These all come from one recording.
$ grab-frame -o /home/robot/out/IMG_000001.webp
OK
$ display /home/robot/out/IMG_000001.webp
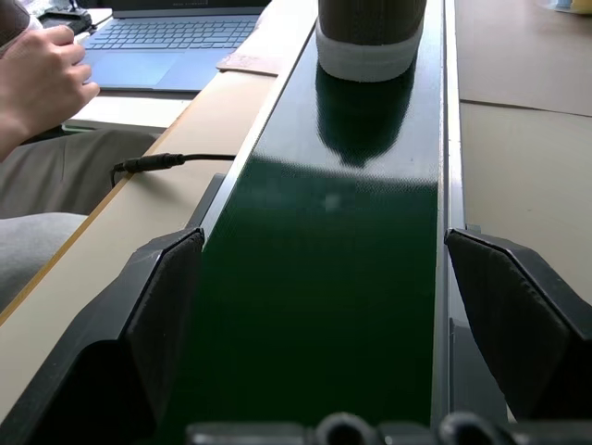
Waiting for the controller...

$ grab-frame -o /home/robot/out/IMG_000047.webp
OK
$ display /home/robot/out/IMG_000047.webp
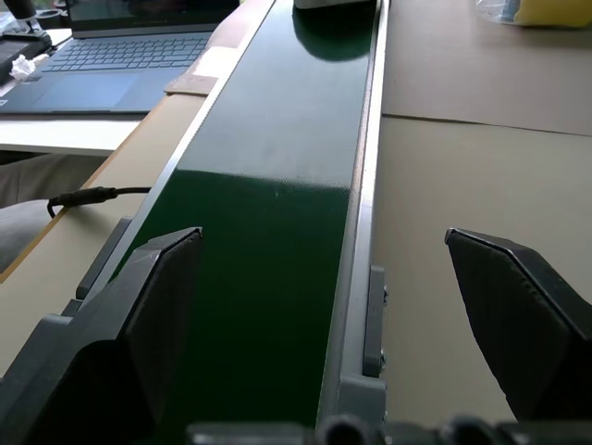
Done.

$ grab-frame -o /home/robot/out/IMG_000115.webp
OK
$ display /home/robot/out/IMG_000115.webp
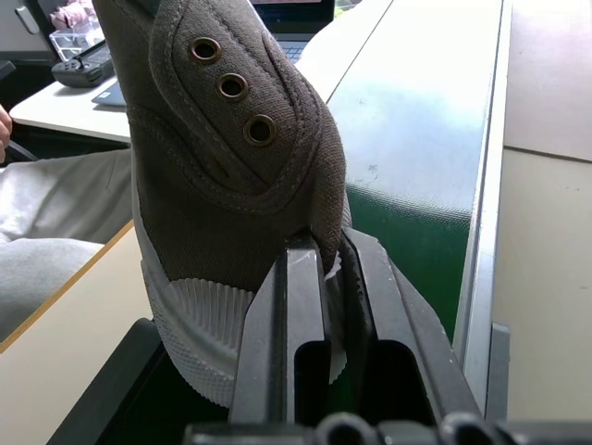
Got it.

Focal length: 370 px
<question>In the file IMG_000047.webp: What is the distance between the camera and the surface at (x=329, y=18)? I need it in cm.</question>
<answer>26.6 cm.</answer>
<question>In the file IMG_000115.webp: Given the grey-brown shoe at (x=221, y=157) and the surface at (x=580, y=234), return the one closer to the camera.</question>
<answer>The grey-brown shoe at (x=221, y=157).</answer>
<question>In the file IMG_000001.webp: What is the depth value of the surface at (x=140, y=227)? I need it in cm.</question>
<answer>22.5 cm.</answer>
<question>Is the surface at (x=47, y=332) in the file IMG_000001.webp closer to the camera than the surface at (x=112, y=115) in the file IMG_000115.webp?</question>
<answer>Yes.</answer>
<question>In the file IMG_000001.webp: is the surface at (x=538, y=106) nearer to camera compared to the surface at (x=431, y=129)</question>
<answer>No.</answer>
